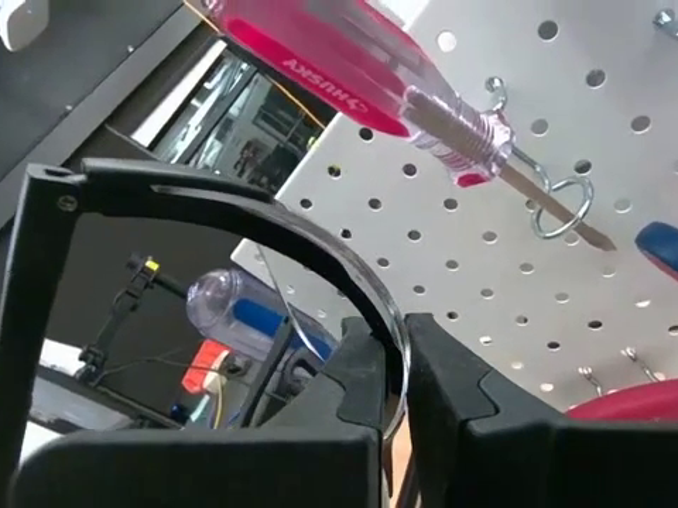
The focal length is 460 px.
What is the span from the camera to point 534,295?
0.229 m

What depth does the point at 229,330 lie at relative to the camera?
17.1 centimetres

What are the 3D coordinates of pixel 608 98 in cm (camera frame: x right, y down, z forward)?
(9.9, -5.7, 16.5)

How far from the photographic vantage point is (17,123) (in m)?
3.026

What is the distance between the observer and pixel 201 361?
4.609 feet

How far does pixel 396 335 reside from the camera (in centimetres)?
9.2

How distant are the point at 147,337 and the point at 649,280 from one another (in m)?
2.976

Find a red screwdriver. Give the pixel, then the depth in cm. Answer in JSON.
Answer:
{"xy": [342, 64], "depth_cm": 10.7}

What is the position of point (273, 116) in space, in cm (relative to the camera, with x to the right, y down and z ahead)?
(-55.1, -116.3, 388.6)

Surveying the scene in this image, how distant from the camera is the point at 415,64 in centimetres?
11.8

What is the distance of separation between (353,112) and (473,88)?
3.21 inches

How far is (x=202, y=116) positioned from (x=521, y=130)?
3.829 m

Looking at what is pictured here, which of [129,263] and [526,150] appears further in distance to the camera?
[129,263]

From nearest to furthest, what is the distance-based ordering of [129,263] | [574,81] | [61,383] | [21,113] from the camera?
[574,81], [61,383], [129,263], [21,113]

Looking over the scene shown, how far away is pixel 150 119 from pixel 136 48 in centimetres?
61.0

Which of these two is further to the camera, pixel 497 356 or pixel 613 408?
pixel 497 356

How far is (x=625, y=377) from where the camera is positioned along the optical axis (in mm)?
246

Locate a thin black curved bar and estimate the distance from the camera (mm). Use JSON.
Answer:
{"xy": [243, 212], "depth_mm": 91}

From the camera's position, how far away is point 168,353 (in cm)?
286.3
